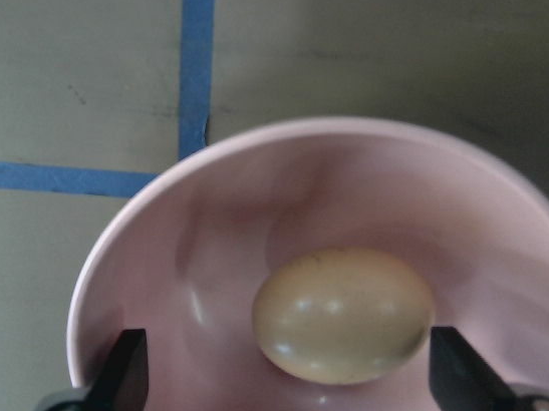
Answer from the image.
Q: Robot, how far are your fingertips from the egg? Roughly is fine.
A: Approximately 0.04 metres
